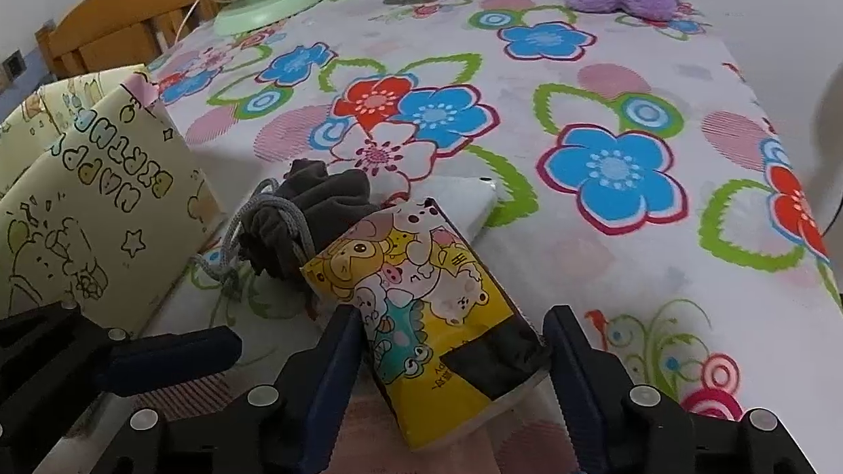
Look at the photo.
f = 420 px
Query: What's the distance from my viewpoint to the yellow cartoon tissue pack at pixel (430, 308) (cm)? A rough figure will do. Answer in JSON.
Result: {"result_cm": 11}
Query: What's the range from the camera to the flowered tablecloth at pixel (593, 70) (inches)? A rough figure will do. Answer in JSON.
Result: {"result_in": 11}
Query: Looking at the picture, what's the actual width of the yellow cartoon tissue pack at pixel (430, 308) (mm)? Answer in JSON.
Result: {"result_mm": 41}
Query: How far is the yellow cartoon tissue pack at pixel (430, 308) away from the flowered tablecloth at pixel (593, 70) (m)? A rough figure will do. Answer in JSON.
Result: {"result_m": 0.24}
